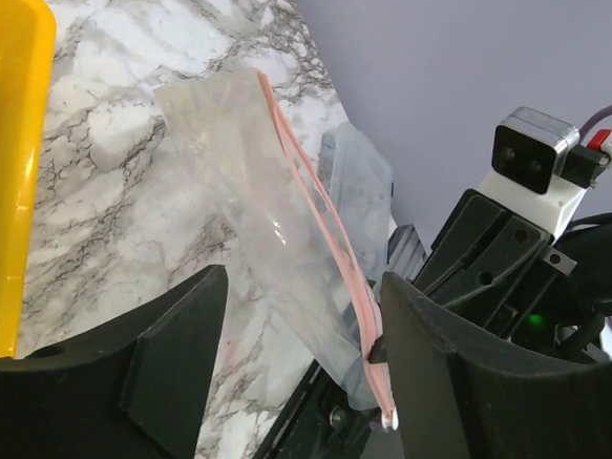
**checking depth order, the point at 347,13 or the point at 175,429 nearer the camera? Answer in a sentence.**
Between the point at 347,13 and the point at 175,429, the one that comes first in depth is the point at 175,429.

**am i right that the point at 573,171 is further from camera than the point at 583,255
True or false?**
false

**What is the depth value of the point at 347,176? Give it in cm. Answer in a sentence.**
From the lens, the point at 347,176 is about 60.3 cm away.

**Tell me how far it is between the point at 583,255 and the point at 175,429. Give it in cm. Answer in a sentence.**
The 3D distance between the point at 583,255 and the point at 175,429 comes to 30.3 cm.

